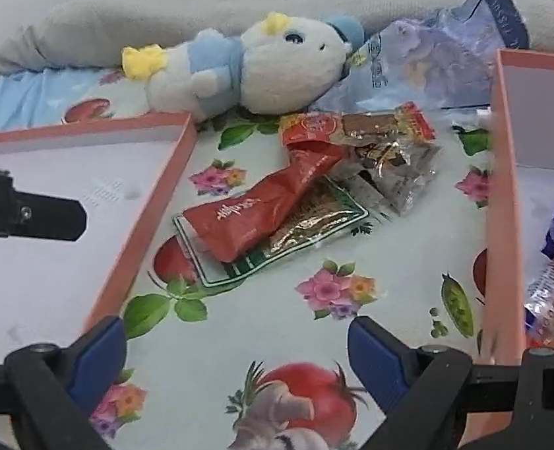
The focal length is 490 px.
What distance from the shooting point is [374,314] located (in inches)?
13.18

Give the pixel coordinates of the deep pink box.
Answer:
(504, 223)

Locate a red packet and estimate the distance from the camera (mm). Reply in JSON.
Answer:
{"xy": [260, 213], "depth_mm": 394}

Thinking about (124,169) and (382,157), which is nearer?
(382,157)

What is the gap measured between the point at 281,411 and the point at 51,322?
7.84 inches

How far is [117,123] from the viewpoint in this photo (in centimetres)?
54.1

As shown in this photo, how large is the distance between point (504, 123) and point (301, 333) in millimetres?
198

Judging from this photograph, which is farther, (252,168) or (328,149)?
(252,168)

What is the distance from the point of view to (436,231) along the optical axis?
15.29 inches

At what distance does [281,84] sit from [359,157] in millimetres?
129

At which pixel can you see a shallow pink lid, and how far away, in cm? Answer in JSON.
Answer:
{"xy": [157, 210], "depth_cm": 43.5}

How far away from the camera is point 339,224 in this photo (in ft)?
1.305

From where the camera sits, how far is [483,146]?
462 millimetres

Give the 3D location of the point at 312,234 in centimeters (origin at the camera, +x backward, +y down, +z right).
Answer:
(-39.4, 0.8, 2.9)

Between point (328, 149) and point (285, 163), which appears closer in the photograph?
point (328, 149)

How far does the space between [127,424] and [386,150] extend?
30.5 centimetres

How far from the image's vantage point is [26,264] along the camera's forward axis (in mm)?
413

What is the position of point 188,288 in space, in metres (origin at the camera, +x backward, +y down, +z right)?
(-0.374, 0.050, -0.068)

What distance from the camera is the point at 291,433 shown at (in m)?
0.273

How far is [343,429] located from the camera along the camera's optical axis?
272 mm
